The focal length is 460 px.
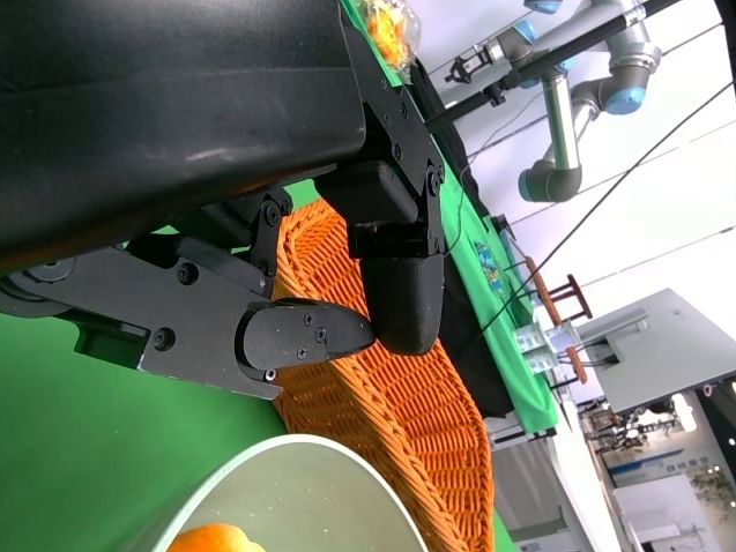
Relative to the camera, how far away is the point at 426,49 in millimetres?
1395

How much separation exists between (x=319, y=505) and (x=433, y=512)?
0.080 metres

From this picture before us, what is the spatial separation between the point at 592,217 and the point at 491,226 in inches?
22.82

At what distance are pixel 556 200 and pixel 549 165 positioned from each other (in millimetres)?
109

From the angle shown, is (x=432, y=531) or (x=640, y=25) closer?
(x=432, y=531)

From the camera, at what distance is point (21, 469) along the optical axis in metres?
0.180

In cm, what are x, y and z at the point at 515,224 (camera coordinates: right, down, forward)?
(60.0, -20.8, 183.1)

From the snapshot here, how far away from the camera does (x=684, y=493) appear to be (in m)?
5.508

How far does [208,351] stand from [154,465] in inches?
6.17

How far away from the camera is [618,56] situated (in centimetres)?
135.3

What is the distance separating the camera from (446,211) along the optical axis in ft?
2.951

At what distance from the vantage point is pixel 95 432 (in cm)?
21.1

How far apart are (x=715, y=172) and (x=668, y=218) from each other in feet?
0.688

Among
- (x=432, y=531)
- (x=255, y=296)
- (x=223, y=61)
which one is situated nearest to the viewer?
(x=223, y=61)

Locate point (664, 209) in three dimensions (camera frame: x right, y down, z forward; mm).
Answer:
(1089, -244, 1629)

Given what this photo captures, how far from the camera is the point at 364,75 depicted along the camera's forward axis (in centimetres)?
11.7

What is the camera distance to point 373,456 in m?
0.288

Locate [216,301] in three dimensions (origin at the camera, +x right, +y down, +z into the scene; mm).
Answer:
(-37, 6, 113)

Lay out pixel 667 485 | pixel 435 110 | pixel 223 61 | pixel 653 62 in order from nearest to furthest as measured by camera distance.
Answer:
pixel 223 61 < pixel 435 110 < pixel 653 62 < pixel 667 485

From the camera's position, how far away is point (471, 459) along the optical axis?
43.2cm

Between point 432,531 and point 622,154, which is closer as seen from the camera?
point 432,531

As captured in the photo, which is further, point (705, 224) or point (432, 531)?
point (705, 224)

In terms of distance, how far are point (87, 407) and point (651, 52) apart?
165.2cm
